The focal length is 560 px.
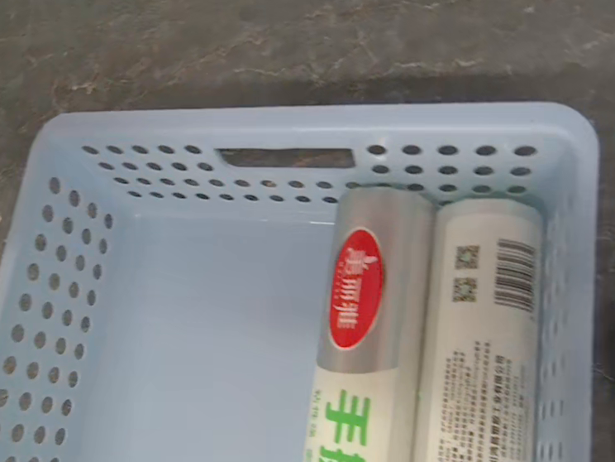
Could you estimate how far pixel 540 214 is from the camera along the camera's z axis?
10.02 inches

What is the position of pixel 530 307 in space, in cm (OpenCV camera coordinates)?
(9.4, 3.1, 23.9)

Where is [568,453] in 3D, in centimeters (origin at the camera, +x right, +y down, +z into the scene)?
(8.7, 7.0, 18.4)

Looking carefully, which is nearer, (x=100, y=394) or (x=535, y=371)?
(x=535, y=371)

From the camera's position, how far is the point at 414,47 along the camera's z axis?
0.353 meters

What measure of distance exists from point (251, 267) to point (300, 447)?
3.90 inches

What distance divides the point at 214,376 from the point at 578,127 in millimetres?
207

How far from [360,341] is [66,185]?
17.7cm

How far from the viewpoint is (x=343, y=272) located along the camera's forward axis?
0.260 metres

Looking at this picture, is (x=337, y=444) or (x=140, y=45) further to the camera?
(x=140, y=45)

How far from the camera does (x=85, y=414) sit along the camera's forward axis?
310 millimetres

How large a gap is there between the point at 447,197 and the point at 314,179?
6.5 cm

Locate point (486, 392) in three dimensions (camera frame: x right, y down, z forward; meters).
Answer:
(0.073, 0.062, 0.225)

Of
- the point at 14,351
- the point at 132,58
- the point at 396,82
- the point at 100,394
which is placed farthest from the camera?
the point at 132,58

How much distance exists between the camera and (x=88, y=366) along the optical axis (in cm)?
31.4

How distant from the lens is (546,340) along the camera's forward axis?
0.236 m

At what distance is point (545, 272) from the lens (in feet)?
0.810

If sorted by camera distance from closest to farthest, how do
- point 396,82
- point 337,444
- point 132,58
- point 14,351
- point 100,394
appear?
point 337,444 < point 14,351 < point 100,394 < point 396,82 < point 132,58

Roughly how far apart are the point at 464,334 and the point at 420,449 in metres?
0.049

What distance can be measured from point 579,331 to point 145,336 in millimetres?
229

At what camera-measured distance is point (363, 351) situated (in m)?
0.243

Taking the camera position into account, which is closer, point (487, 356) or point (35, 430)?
point (487, 356)

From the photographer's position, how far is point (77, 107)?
403mm
